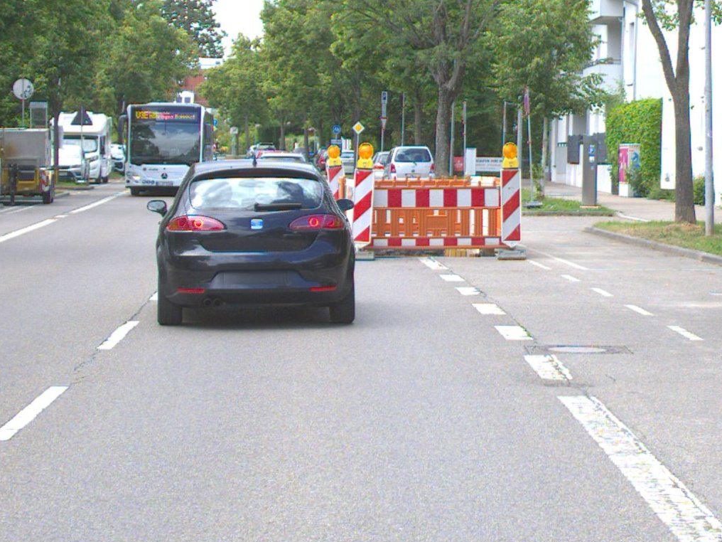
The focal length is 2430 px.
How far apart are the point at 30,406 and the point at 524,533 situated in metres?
5.53

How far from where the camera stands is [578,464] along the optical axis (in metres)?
12.2

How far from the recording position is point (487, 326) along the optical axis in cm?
2150

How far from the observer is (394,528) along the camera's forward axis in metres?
10.0

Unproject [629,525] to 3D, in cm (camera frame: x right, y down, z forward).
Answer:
(113, 107, 1024)

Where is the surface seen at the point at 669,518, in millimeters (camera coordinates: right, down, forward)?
(1306, 1046, 10325)

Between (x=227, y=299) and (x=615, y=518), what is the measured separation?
995cm

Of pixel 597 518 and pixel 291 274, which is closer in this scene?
pixel 597 518

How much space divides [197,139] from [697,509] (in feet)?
229

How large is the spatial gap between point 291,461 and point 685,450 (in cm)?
214

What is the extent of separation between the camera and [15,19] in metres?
72.8

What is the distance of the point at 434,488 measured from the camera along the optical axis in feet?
36.9

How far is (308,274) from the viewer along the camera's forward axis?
20255mm

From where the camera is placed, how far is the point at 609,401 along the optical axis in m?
15.2

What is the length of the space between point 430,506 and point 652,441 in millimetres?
2734

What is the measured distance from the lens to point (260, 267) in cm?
2026

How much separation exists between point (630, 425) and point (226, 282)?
23.1ft

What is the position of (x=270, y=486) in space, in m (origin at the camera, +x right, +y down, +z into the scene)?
(-0.42, 0.98, 11.24)

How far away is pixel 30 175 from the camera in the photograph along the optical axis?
65.9 meters
